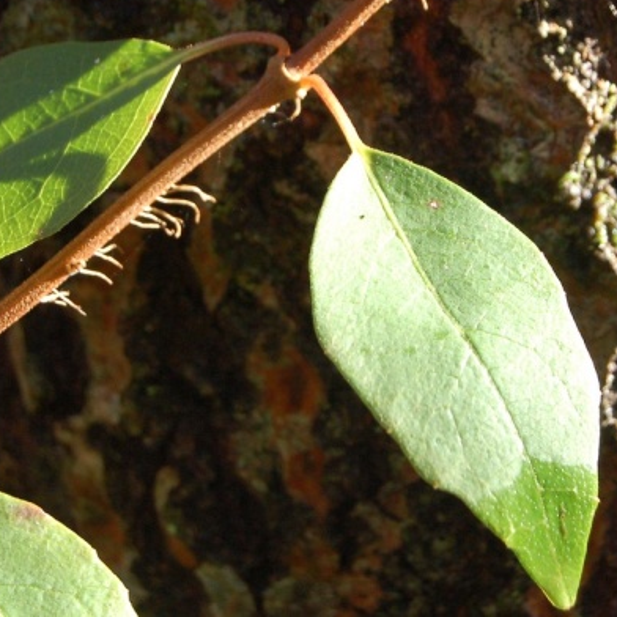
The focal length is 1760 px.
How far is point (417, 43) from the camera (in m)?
0.248
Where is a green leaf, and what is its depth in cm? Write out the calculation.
Location: (461, 354)
Edge pixels: (351, 156), (575, 597)
Apparent size = sqrt((575 - 351)**2 + (597 - 156)**2) = 495 px
Real size ~ 5.5 cm
Distance = focal length * real size / apparent size = 1760 * 5.5 / 495 = 19.6 cm
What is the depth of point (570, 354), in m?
0.196
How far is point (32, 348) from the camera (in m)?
0.278
